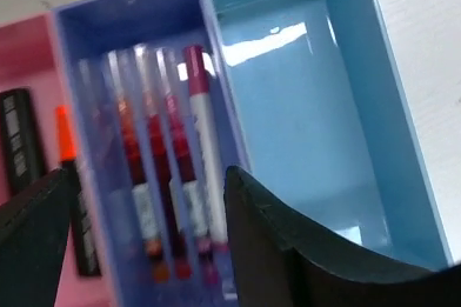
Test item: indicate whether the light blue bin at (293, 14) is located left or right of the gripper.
To grasp the light blue bin at (293, 14), the jaws have to slide right.

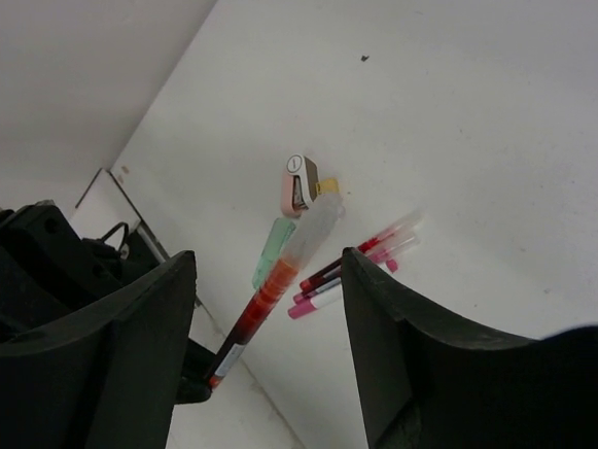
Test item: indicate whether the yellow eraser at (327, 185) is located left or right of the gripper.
To grasp the yellow eraser at (327, 185), the jaws have to slide right.

